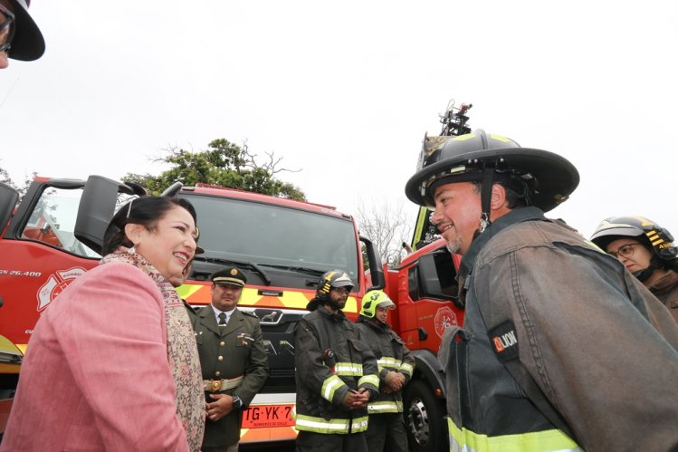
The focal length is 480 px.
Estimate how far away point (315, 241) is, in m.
4.472
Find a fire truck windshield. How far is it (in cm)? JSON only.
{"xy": [274, 239], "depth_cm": 426.1}
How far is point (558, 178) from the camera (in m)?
1.987
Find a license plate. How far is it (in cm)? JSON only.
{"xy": [268, 416], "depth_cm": 356.7}
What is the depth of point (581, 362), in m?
1.330
